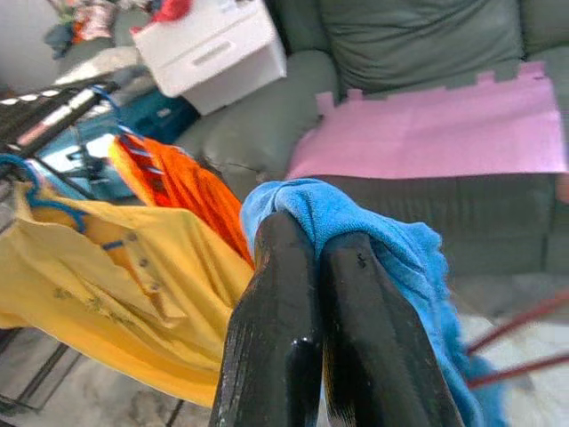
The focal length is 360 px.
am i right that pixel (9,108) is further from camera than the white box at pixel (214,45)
No.
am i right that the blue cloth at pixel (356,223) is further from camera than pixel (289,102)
No.
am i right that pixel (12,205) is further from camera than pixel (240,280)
No.
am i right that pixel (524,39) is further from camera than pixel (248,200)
Yes.
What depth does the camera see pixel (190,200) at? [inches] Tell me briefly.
Approximately 23.6 in.
